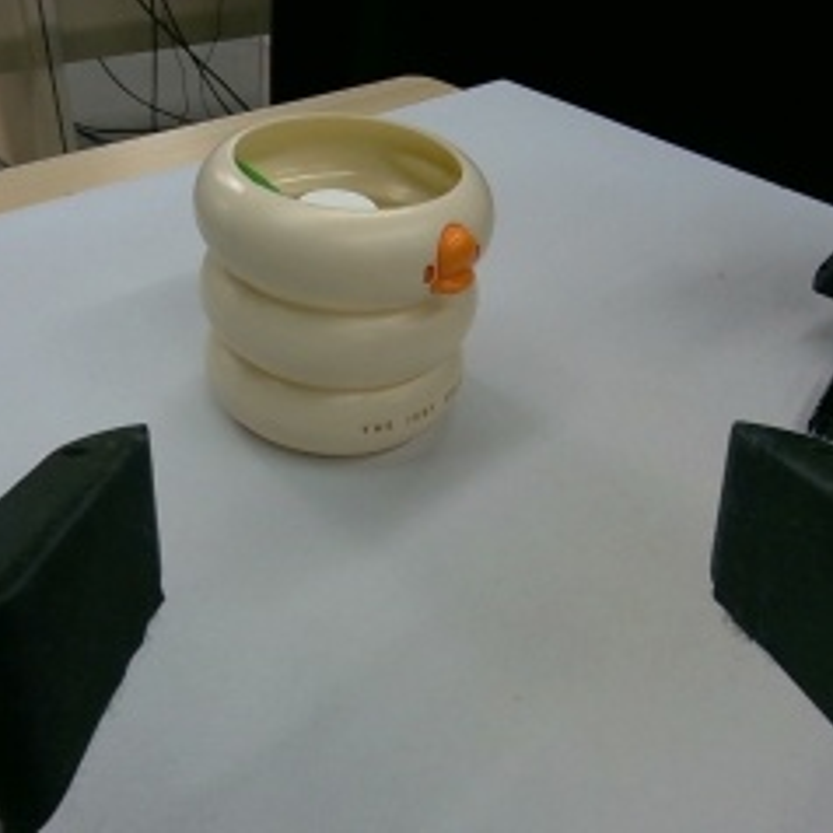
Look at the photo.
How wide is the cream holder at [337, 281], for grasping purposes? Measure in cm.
9.4 centimeters
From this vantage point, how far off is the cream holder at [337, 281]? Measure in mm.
230 millimeters
